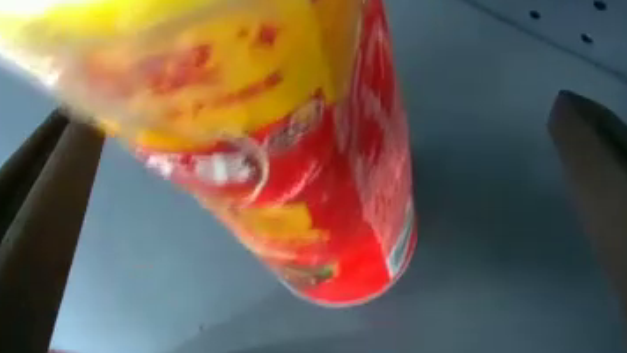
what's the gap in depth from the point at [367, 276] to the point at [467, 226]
4.0 centimetres
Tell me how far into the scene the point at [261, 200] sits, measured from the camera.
12.4 centimetres
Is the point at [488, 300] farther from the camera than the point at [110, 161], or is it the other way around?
the point at [110, 161]
